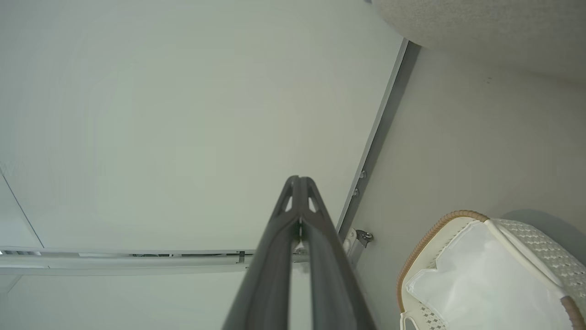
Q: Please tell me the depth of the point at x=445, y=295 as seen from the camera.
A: 0.454 meters
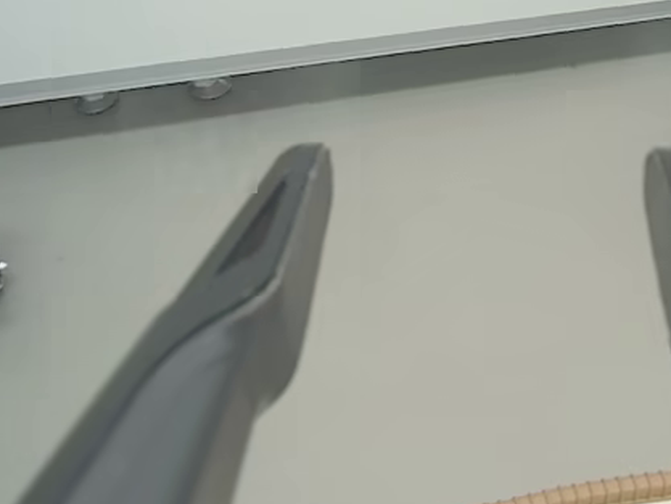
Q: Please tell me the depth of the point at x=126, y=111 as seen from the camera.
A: 0.730 meters
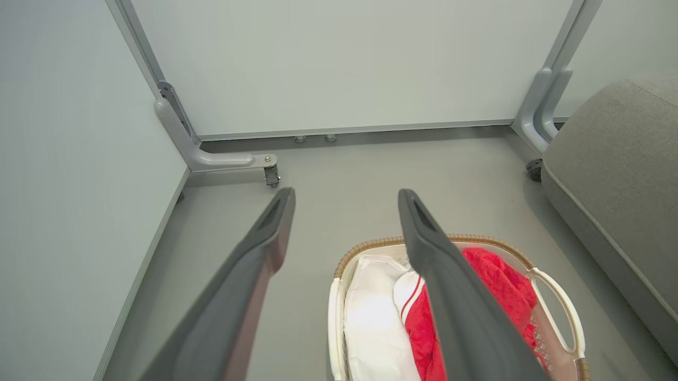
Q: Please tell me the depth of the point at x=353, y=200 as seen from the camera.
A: 0.656 meters
